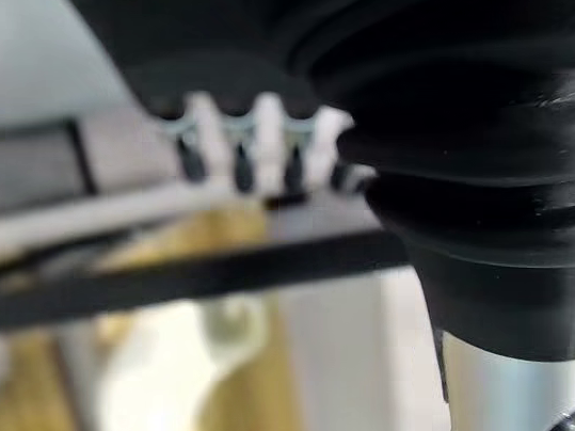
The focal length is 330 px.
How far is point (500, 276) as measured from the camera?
0.07 metres

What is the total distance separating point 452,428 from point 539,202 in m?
0.08

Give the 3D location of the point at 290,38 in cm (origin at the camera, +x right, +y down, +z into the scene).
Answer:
(0.1, -3.4, 6.8)

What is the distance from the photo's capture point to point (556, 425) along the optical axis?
7.9 cm

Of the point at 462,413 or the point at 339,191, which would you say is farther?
the point at 339,191

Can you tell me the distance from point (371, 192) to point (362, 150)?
0.02 meters

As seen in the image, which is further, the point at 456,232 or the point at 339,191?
the point at 339,191

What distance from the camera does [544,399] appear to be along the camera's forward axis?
7.6 centimetres

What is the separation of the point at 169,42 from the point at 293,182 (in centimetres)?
11.1

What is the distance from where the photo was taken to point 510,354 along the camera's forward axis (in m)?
0.08

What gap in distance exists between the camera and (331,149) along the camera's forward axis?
0.651 ft

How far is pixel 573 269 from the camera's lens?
2.54 inches

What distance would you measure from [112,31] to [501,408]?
5.06 inches

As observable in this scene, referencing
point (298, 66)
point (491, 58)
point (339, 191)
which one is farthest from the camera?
point (339, 191)

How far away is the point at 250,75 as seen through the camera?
0.278 feet

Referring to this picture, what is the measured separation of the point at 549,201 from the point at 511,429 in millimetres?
62

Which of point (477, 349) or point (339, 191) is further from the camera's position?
point (339, 191)

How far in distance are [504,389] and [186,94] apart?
112 mm

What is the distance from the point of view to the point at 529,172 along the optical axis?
55 millimetres

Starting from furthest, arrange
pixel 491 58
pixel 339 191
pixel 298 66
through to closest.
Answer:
pixel 339 191
pixel 298 66
pixel 491 58

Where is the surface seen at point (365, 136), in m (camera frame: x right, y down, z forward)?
(0.016, -0.016, 0.070)

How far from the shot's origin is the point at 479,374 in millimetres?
83

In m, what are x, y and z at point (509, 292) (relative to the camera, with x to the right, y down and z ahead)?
(0.048, 0.017, 0.071)
